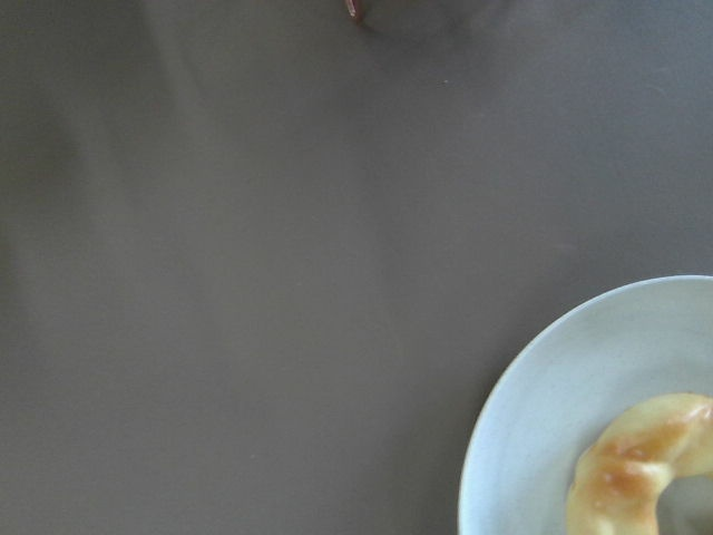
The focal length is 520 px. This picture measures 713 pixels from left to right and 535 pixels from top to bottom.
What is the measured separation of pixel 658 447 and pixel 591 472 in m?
0.031

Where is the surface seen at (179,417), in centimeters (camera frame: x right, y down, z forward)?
(-8.9, 7.4, 26.0)

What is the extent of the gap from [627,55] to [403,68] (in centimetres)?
11.6

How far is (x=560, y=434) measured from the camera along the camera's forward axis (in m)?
0.240

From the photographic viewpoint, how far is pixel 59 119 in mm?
274

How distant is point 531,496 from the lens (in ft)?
0.778

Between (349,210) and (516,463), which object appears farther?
(349,210)

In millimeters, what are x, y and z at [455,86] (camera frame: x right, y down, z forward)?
(51, -95, 269)

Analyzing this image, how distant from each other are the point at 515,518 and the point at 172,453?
0.167 m

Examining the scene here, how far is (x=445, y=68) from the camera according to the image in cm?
27.0

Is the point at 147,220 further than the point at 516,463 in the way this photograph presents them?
Yes

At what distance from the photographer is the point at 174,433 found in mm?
260

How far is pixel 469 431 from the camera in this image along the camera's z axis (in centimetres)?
25.5

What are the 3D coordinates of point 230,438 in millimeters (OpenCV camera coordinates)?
(-63, 84, 259)

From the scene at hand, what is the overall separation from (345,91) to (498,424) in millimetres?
181

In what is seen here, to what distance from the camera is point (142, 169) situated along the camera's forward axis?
10.66 inches

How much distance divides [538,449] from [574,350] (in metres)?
0.049

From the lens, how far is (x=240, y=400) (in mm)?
260

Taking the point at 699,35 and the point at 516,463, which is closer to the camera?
the point at 516,463

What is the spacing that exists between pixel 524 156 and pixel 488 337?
3.69 inches

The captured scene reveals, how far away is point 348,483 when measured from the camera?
0.837 ft
